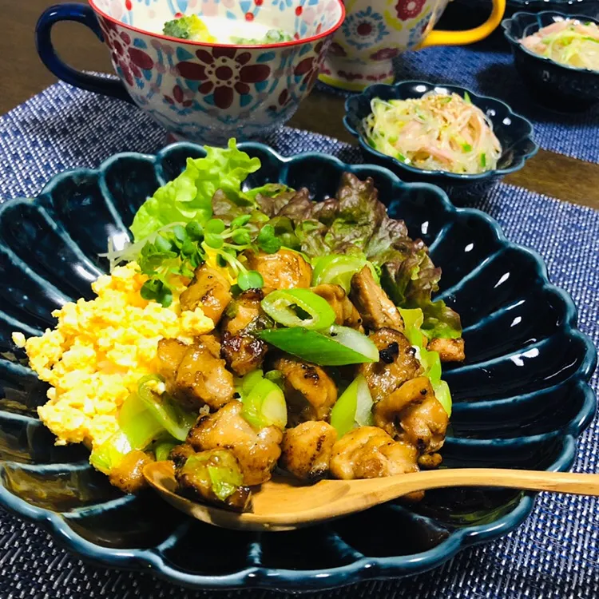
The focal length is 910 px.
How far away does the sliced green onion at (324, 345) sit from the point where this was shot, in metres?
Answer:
around 0.306 m
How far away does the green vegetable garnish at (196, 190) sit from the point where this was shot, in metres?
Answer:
around 0.370 m
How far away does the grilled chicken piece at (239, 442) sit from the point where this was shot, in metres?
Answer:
around 0.287 m
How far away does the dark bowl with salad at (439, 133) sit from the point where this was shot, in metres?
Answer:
around 0.478 m
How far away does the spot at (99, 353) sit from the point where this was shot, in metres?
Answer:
around 0.315 m
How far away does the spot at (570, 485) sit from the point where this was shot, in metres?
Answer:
around 0.265 m
